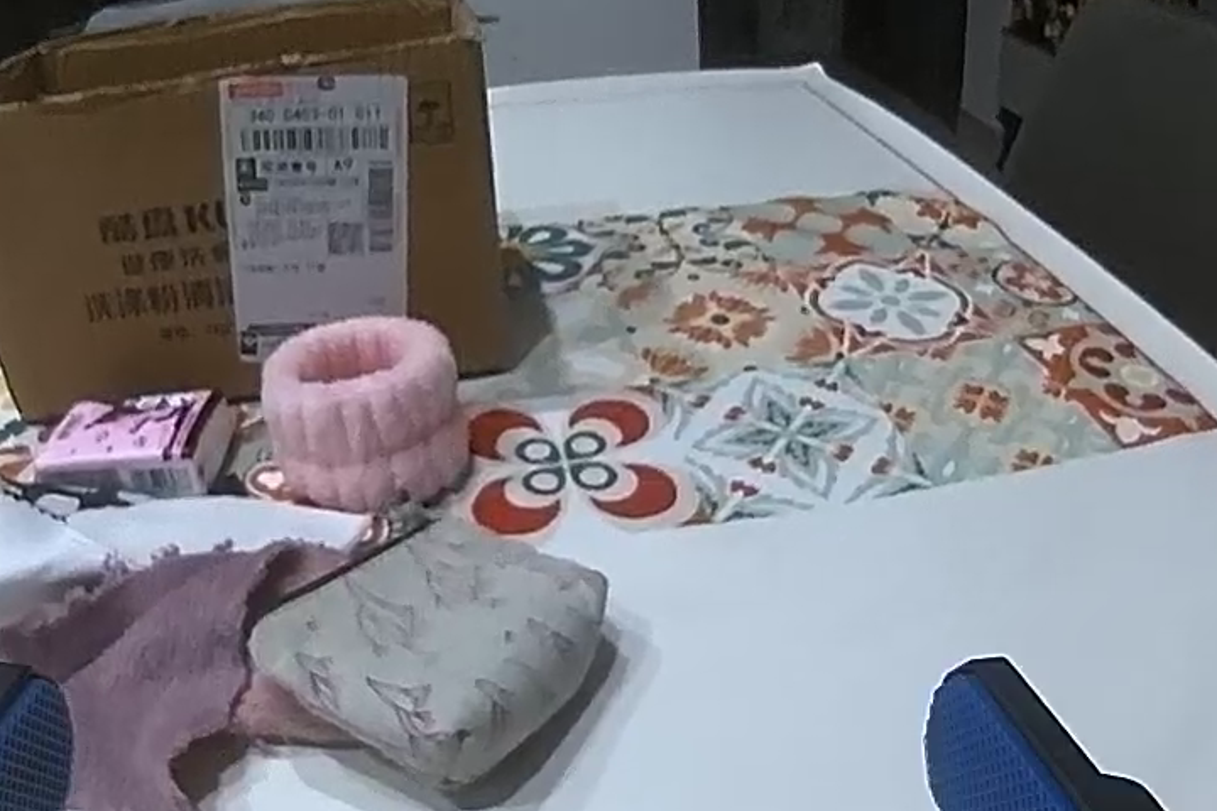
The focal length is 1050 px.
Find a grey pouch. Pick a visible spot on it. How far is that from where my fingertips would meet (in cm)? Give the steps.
Where the fingertips would meet: pixel (504, 650), depth ≈ 12.9 cm
Grey pouch: pixel (442, 663), depth ≈ 27.0 cm
Forward = object depth - fingertip depth = 27.0 - 12.9 = 14.1 cm
Right of the fingertips ≈ -1.6 cm
Down from the fingertips ≈ 4.3 cm
Distance = √(forward² + right² + down²) = √(14.1² + (-1.6)² + 4.3²) = 14.8 cm
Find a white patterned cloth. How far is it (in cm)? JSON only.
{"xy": [44, 544], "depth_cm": 30.9}
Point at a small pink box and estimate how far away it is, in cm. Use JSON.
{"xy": [132, 443], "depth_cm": 38.7}
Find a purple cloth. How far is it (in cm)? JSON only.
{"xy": [163, 688], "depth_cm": 29.0}
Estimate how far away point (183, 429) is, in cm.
39.1
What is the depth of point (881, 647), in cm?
30.6
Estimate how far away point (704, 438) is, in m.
0.41
